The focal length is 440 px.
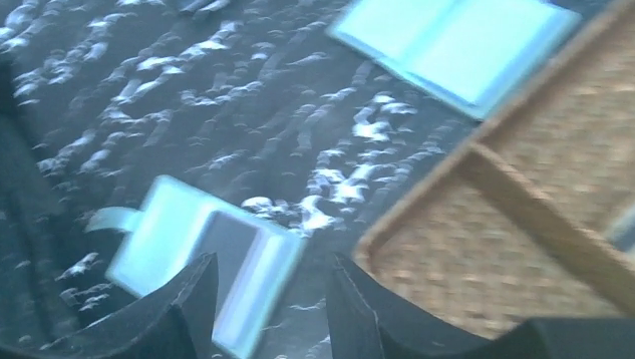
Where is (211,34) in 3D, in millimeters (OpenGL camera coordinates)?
(-110, 148, -445)

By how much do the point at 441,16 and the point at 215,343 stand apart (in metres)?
0.318

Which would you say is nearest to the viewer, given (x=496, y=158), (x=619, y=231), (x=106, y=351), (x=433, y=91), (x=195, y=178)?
(x=106, y=351)

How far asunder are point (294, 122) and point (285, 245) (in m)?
0.111

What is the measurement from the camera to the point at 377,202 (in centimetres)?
33.5

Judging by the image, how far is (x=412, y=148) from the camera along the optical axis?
34.2 centimetres

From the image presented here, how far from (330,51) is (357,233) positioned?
168 millimetres

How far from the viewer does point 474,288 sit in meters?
0.294

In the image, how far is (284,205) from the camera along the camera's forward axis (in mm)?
355

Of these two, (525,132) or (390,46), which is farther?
(390,46)

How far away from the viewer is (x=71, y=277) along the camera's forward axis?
0.391 m

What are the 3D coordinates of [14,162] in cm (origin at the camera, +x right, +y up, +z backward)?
(-23.2, 1.3, -31.1)

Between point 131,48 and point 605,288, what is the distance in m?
0.476

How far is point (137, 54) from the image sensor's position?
0.467m

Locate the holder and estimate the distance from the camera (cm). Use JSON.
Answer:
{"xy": [162, 236], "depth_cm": 36.5}

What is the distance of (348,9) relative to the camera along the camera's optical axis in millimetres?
398

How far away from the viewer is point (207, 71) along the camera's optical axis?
1.408 ft

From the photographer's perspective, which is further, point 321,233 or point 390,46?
point 390,46
